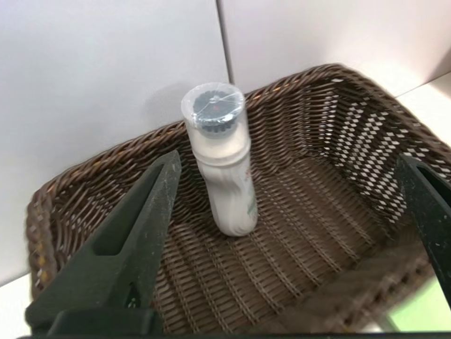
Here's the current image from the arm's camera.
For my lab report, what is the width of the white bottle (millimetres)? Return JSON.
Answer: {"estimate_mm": 37}
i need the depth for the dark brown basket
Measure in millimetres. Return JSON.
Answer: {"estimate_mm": 322}
